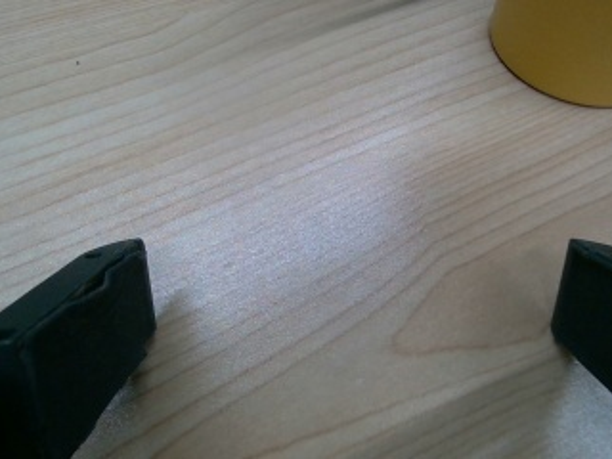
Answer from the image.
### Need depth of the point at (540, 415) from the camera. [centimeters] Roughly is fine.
Approx. 9 centimeters

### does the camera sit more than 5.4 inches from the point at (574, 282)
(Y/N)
N

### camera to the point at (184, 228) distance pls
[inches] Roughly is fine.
Approx. 4 inches

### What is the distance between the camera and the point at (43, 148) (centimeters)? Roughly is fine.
Approx. 12 centimeters

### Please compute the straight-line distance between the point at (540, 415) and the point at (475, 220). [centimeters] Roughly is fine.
Approx. 5 centimeters

